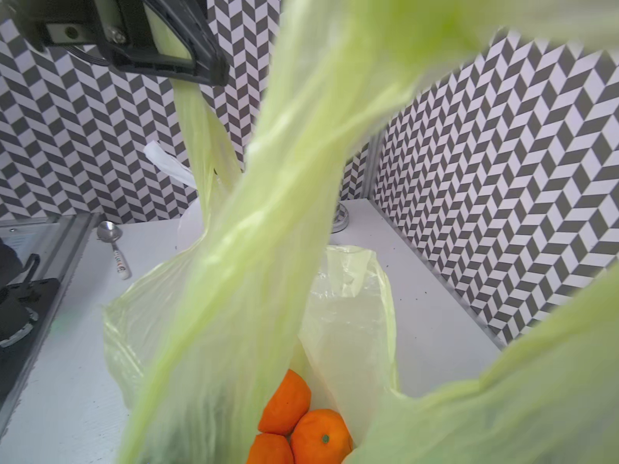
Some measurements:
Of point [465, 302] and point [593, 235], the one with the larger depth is point [465, 302].
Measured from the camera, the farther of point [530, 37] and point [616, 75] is point [530, 37].
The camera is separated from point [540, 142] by 36.3 centimeters.
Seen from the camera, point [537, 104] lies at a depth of 36.3 centimeters.
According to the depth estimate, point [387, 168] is 77.2 centimeters from the camera.
